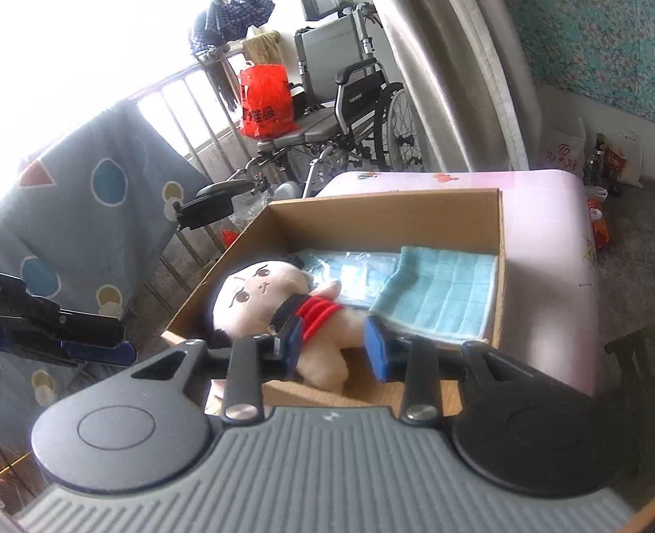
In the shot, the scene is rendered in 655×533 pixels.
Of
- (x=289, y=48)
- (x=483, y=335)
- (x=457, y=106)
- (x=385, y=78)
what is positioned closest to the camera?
(x=483, y=335)

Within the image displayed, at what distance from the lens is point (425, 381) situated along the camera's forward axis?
2.92 inches

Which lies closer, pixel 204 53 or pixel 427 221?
pixel 427 221

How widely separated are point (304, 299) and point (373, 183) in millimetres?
430

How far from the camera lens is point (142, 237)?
1.317 meters

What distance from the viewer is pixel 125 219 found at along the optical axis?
1.232 meters

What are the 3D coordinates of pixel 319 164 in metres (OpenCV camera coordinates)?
(-0.041, -0.314, 0.985)

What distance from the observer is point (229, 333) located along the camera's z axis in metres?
0.354

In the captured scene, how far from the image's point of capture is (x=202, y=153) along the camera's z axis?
5.094ft

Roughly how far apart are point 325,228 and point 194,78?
157.0 cm

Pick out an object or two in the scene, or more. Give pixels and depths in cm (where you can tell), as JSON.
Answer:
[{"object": "red bag", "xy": [266, 103], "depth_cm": 117.1}, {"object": "clear plastic packet", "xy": [348, 271]}, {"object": "doll", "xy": [266, 299], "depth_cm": 37.9}, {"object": "wheelchair", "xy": [360, 119], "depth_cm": 115.0}, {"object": "box", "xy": [502, 263]}]

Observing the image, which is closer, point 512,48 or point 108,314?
point 512,48

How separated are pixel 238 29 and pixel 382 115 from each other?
31.87 inches

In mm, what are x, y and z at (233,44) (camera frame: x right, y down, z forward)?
(-594, -1299, 1451)

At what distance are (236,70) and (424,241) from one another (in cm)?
173.8

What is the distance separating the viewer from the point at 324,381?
336 millimetres

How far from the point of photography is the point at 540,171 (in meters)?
0.509

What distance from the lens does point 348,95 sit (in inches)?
40.93
